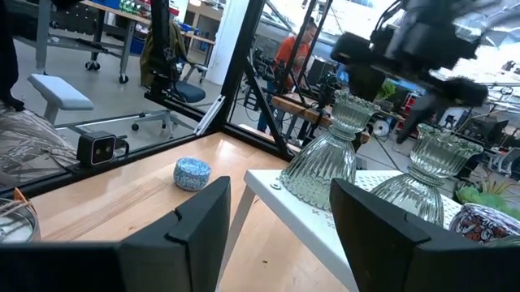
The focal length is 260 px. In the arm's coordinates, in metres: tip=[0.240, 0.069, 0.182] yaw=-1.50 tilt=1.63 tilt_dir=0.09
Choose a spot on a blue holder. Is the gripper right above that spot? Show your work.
Blue holder: pixel (192, 171)
Spot straight below the gripper: below the image
Error right in the image ≈ -0.078 m
Error up in the image ≈ 0.311 m
Image right, in the arm's axes = (cos(yaw), sin(yaw)) = (cos(-1.50), sin(-1.50)) = (0.071, -0.997)
Image up, in the arm's axes = (-sin(yaw), cos(yaw)) = (0.997, 0.071)
Move = error right × image right + error up × image up = -0.078 × (0.071, -0.997) + 0.311 × (0.997, 0.071) = (0.305, 0.100) m
Goal = tip + move = (0.240, 0.069) + (0.305, 0.100) = (0.545, 0.169) m
Length of the move = √(0.305² + 0.100²) = 0.321 m
Lined up (within 0.02 m)? 0.321 ≥ 0.02, so no
